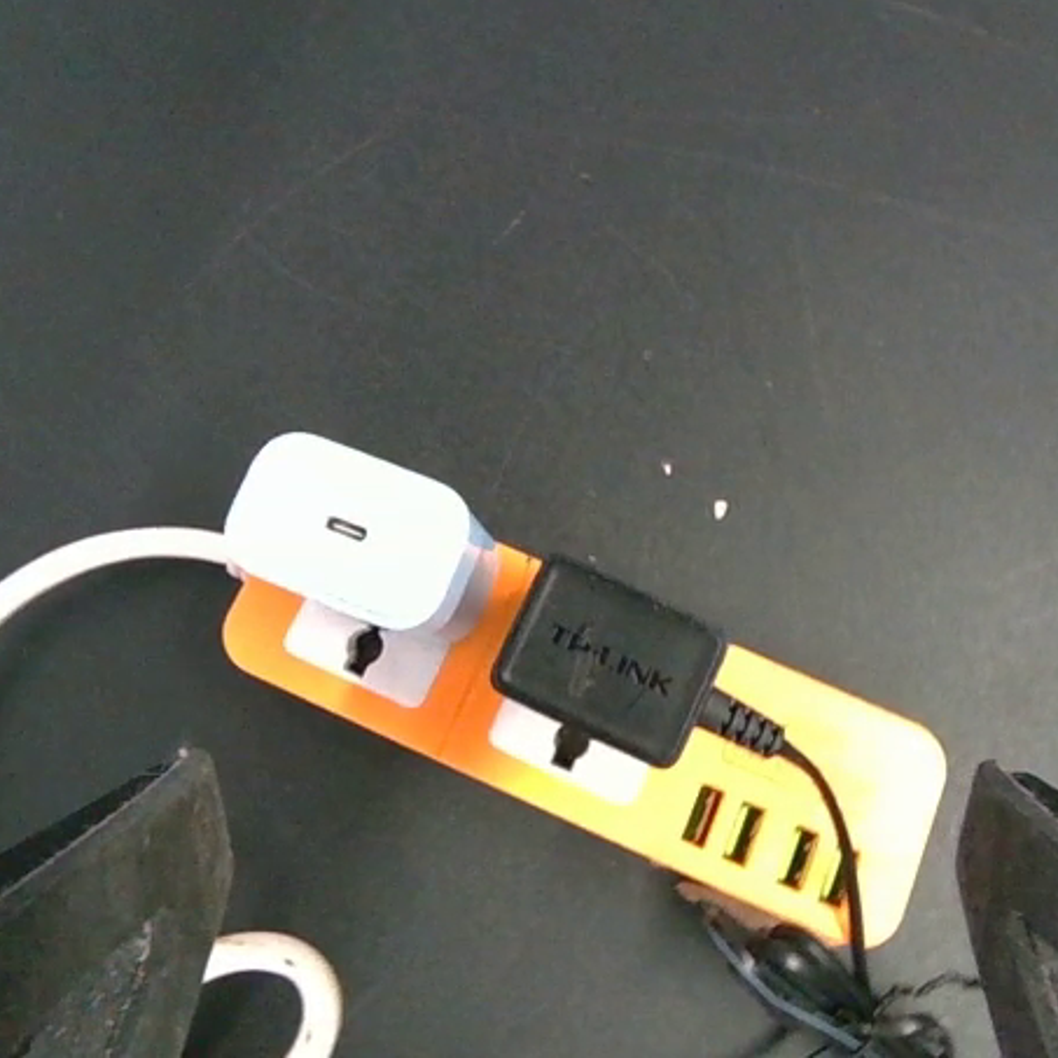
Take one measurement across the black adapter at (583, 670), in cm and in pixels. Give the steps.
True size ≈ 3.4 cm
Endpoints: (510, 636), (696, 723)
Apparent size = √((696 − 510)² + (723 − 636)²) = 205 px
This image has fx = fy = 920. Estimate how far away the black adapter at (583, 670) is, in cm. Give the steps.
Depth = focal length × true size / apparent size = 920 × 3.4 / 205 = 15.3 cm
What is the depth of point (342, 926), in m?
0.214
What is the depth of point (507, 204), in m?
0.263
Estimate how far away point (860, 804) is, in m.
0.194
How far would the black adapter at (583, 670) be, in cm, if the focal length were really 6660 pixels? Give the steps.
Depth = focal length × true size / apparent size = 6660 × 3.4 / 205 = 110.5 cm
